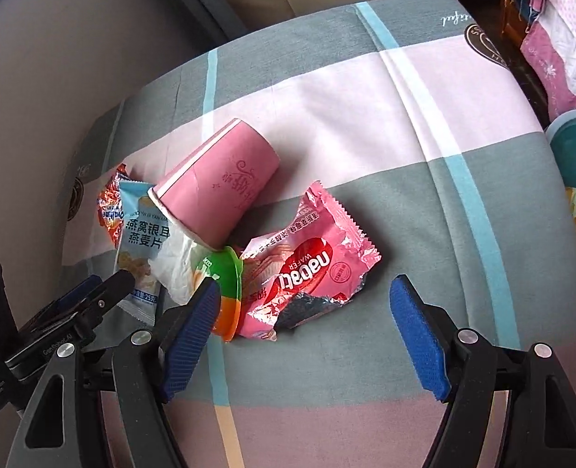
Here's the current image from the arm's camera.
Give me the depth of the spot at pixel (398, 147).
Roughly 0.193 m from the viewpoint.
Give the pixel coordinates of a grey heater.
This image doesn't seem to have a grey heater in it.
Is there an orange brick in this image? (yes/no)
no
